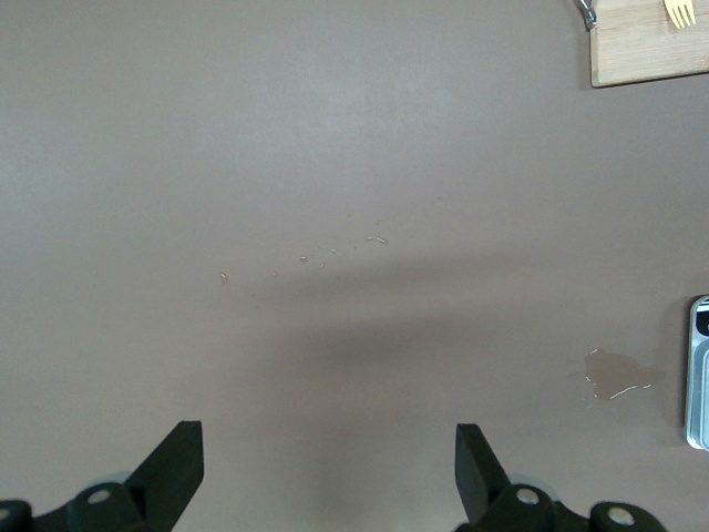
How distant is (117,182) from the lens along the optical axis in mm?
516

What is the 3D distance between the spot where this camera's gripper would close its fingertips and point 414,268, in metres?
0.380

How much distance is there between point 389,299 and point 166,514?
427 mm

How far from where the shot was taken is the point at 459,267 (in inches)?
20.78

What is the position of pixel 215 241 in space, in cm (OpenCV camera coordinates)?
(-17.6, -3.7, 52.8)

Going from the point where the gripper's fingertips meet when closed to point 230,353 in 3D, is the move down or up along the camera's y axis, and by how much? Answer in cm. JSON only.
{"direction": "down", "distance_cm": 4.5}

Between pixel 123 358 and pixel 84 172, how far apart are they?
0.242m

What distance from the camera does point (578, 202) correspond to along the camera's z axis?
19.94 inches

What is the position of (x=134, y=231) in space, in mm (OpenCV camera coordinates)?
(-276, -49, 528)

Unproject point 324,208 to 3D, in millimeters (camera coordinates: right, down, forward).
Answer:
(-41, -74, 517)

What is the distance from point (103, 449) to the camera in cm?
59.8

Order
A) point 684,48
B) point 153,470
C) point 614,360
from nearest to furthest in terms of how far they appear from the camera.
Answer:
point 153,470 < point 684,48 < point 614,360

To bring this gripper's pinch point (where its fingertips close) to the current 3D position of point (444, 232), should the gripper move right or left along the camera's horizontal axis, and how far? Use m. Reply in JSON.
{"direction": "right", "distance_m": 0.115}

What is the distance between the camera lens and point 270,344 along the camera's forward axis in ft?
1.825

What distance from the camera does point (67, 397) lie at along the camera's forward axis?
582 mm

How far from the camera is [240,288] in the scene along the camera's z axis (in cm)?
54.1

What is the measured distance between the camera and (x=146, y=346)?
0.562m

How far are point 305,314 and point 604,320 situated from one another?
1.239ft

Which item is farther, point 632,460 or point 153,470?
point 632,460

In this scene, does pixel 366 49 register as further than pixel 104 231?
No

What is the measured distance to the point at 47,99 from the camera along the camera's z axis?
49.7 centimetres

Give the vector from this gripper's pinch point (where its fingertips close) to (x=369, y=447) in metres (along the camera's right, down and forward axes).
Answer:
(0.026, 0.179, 0.421)

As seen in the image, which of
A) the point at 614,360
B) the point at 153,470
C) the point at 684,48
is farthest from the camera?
the point at 614,360

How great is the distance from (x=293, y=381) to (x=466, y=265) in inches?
10.66

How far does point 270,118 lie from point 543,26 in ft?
1.045

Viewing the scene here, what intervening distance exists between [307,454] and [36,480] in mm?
395

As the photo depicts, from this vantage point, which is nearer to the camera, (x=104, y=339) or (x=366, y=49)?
(x=366, y=49)
